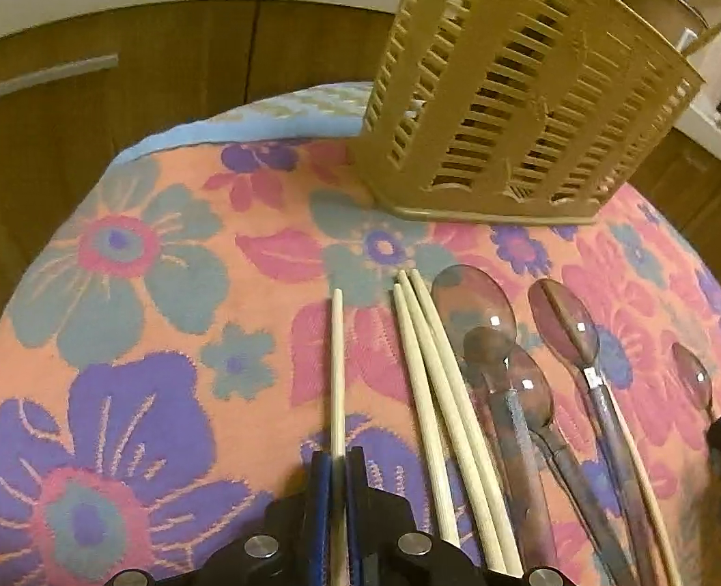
[request] Guess how far pixel (459,576) is from the lens. Use millimetres.
[reply] 61 millimetres
[request] Which of pixel (229,438) or pixel (650,92) is the shorter distance from the camera?
[reply] Pixel (229,438)
[request] How far away does the basket at pixel (516,106) sit from the point where this was shot? Use millimetres.
[reply] 166 millimetres
[request] Relative to the camera, is the chopstick at pixel (337,358) farther off than pixel (37,526)?
[reply] Yep
[request] Report the depth value at pixel (215,242). Use millimetres.
[reply] 166 millimetres
[request] Work out how far pixel (160,74) is from the camera's viewpoint. Use millimetres.
[reply] 275 millimetres
